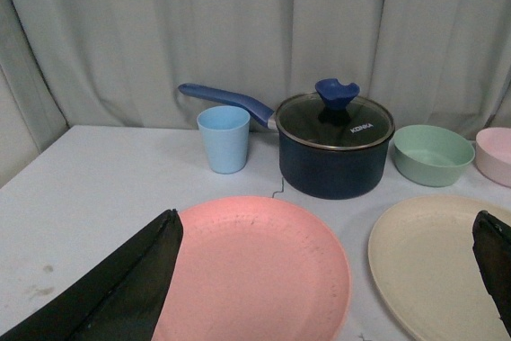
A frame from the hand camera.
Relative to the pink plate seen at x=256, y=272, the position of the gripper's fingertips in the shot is higher.
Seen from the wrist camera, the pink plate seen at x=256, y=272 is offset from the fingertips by 4 cm to the left.
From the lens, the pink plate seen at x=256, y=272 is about 39 cm away.
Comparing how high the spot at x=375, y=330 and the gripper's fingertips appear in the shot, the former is lower.
